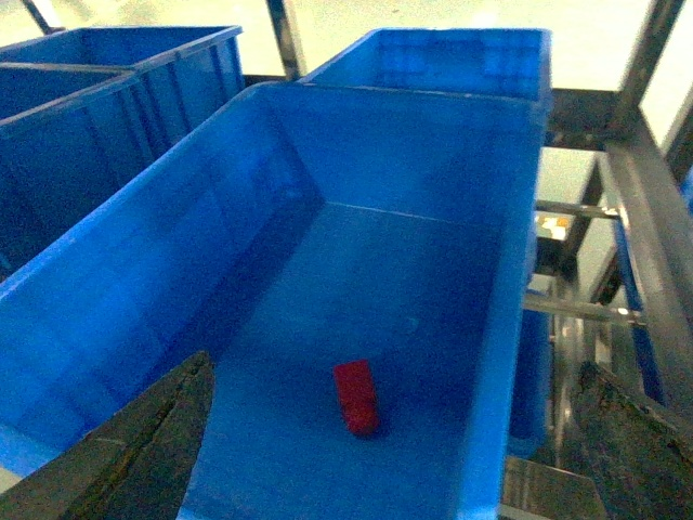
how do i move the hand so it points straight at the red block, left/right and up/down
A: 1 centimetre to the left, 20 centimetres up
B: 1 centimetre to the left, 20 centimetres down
B
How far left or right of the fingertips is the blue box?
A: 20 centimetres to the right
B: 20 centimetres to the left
B
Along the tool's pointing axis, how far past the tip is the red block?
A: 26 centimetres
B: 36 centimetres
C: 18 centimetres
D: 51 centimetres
C
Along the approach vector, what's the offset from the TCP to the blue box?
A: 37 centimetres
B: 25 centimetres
B
